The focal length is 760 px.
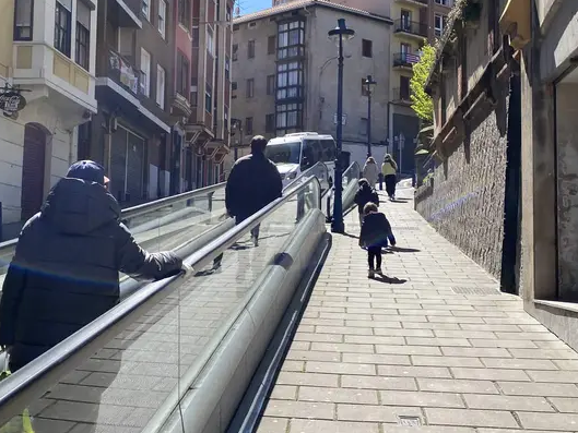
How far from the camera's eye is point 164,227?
10.8 meters

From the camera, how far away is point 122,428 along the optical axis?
2.92 m

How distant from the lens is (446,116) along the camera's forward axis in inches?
679

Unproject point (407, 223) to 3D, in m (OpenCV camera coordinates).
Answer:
(3.01, 0.15, 20.07)

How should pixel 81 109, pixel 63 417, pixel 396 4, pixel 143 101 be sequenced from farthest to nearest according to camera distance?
pixel 396 4, pixel 143 101, pixel 81 109, pixel 63 417

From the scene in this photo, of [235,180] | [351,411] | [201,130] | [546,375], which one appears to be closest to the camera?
[351,411]

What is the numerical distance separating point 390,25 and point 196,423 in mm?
56614

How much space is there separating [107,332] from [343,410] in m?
2.75

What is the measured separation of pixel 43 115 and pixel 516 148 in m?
13.7

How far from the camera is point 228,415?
4.56m

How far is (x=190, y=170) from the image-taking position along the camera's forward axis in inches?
1533

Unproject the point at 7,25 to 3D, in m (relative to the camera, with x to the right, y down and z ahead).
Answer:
(-6.69, -4.55, 17.27)

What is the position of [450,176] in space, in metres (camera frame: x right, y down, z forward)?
(3.31, -0.85, 16.12)

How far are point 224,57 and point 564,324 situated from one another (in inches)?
1594

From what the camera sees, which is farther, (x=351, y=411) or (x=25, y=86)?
(x=25, y=86)

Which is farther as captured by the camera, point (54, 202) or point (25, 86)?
point (25, 86)

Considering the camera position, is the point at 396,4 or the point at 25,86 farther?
the point at 396,4

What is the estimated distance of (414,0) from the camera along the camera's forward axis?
58.2 m

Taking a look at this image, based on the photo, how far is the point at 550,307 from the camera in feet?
24.4

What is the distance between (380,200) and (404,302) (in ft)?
59.6

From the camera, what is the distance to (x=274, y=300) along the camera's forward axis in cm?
682

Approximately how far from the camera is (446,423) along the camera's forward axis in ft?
15.5

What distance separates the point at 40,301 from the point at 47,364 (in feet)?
4.40
